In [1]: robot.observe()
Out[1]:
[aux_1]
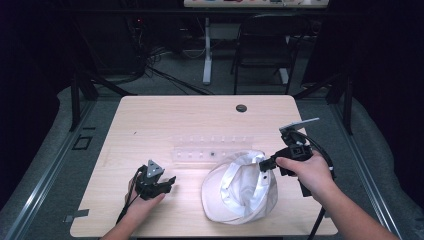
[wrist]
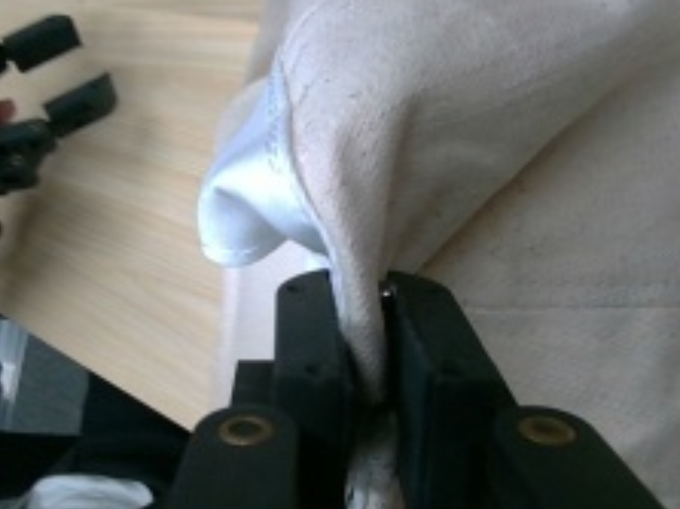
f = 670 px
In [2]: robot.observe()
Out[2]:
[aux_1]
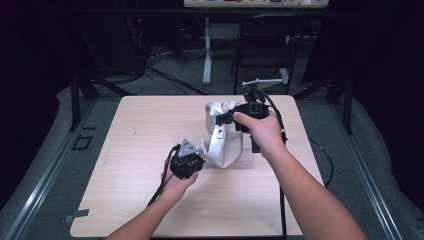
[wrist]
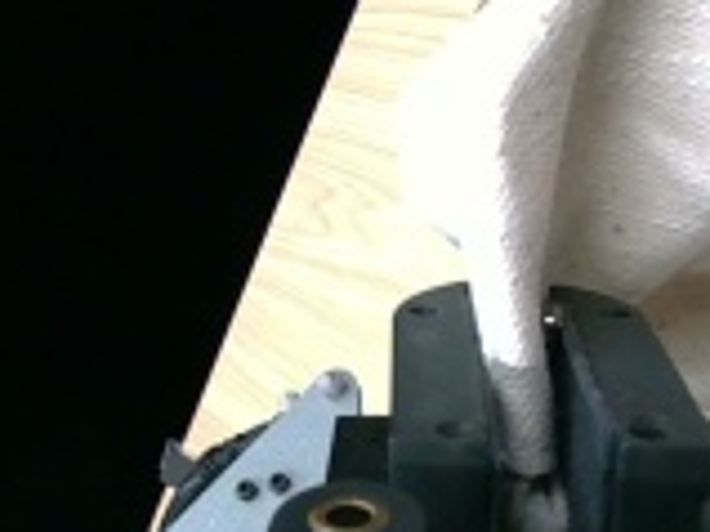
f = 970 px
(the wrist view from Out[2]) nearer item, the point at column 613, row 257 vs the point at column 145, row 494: The point at column 613, row 257.
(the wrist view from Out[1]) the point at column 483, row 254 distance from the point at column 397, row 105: 69 mm.
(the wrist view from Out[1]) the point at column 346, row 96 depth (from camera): 97 mm.
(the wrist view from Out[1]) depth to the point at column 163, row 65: 375 mm.
